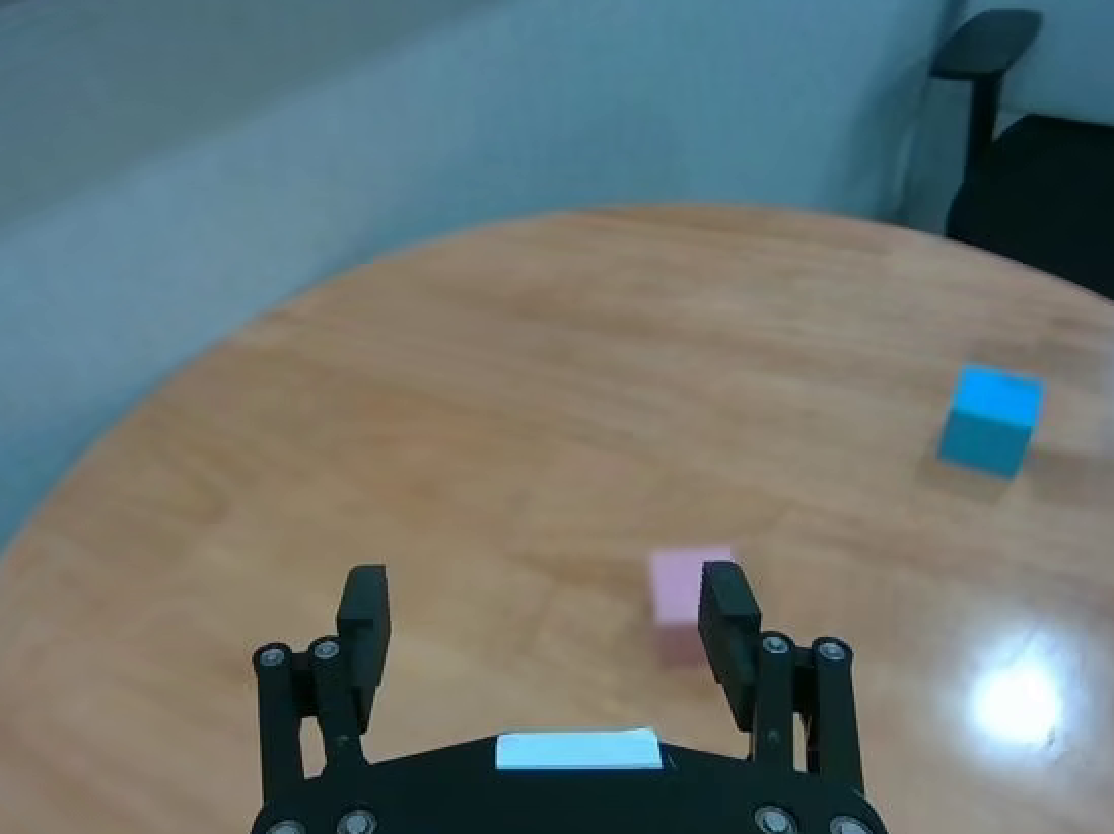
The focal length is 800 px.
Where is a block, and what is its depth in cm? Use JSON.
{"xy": [997, 406], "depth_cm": 32.1}
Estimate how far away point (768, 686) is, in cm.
13.5
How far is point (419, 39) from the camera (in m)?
0.53
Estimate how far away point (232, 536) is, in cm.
37.4
